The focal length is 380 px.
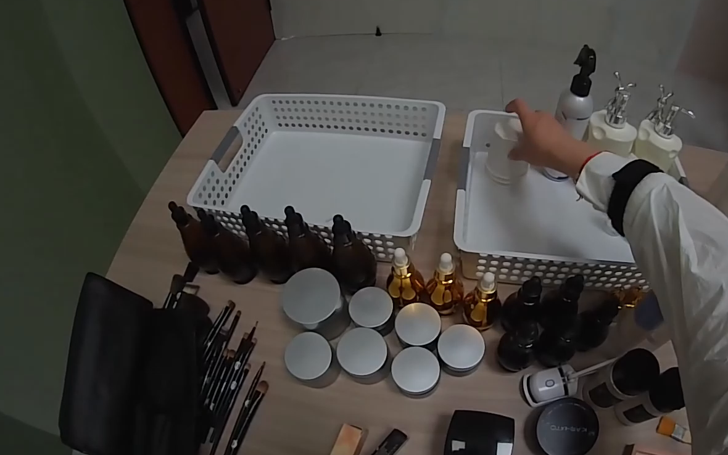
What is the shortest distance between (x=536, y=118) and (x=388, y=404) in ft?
1.232

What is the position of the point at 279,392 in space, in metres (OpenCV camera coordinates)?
(-0.106, 0.190, 0.410)

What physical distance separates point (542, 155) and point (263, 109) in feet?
1.563

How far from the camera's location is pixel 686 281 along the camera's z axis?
18.7 cm

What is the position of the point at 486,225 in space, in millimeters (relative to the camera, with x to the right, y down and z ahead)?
(166, -2, 497)

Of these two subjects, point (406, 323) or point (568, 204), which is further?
point (568, 204)

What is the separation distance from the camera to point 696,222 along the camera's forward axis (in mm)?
200

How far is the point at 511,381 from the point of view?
374 millimetres

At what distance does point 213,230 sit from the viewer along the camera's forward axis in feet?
1.449

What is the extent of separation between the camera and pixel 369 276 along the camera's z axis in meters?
0.458

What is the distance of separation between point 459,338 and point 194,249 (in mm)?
353

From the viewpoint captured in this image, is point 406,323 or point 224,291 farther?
point 224,291

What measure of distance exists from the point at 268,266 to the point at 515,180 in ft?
1.195

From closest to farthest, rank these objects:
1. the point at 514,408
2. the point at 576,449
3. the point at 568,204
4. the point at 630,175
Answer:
the point at 630,175 → the point at 576,449 → the point at 514,408 → the point at 568,204

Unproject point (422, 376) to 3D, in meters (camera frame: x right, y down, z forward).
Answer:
(0.054, 0.153, 0.365)

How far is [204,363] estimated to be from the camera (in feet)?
1.422

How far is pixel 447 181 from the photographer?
21.64 inches

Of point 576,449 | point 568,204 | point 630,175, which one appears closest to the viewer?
point 630,175

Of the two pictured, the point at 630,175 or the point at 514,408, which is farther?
the point at 514,408

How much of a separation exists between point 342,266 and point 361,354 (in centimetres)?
9.7

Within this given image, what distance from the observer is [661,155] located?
400mm

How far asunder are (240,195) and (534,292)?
1.561 ft

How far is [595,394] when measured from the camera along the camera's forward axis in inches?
12.52
